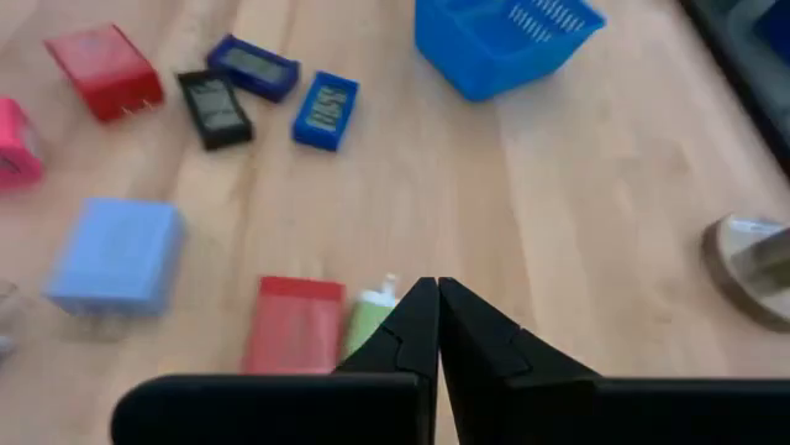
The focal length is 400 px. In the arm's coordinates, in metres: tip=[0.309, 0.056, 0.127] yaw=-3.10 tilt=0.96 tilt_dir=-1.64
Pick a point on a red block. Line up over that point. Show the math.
Red block: at (298, 324)
Spot straight below the gripper: (378, 390)
Gap right in the picture ≈ -0.044 m
Gap up in the picture ≈ 0.023 m
Picture right, in the arm's axes = (cos(yaw), sin(yaw)) = (cos(-3.10), sin(-3.10)) = (-0.999, -0.042)
Picture up, in the arm's axes = (-sin(yaw), cos(yaw)) = (0.042, -0.999)
Move = gap right * picture right + gap up * picture up = -0.044 * (-0.999, -0.042) + 0.023 * (0.042, -0.999) = (0.045, -0.021) m
Target = tip + move = (0.309, 0.056) + (0.045, -0.021) = (0.354, 0.035) m
Distance to move = sqrt(0.045^2 + (-0.021)^2) = 0.050 m
Lined up already (within 0.02 m)? 0.050 >= 0.02, so no
